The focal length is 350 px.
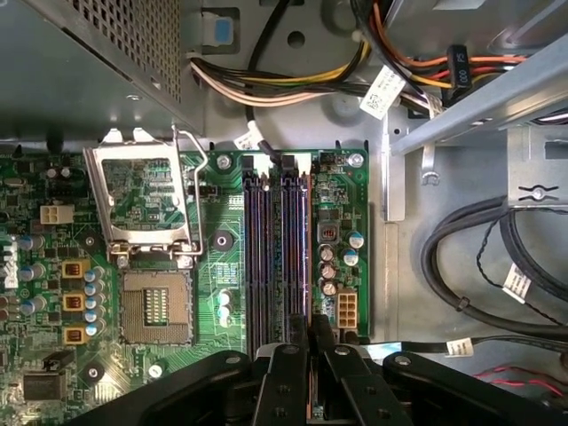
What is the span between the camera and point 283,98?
7.60 inches

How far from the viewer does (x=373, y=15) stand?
146 millimetres

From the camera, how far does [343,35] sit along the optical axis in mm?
200

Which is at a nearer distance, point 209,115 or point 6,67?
point 6,67

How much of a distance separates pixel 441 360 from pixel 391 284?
52mm

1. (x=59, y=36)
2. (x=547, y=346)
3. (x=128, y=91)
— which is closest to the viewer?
(x=59, y=36)

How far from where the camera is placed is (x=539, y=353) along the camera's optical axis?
0.20 metres

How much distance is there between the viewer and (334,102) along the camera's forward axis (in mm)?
202

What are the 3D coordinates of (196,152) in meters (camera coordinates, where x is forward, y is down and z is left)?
(0.192, -0.035, 0.048)

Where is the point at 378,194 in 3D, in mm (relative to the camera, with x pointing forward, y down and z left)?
(200, -12, -54)

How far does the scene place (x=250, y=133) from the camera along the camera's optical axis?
0.19m

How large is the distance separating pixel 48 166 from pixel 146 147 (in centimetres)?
7.1

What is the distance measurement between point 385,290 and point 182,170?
13.5cm

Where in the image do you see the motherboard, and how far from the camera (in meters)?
[152, 221], 0.195 meters

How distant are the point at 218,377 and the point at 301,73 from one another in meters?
0.17

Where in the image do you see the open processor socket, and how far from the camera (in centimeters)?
[157,306], 19.6 centimeters

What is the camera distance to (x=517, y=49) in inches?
6.82

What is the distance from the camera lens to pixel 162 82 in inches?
5.47

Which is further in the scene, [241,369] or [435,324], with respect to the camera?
[435,324]
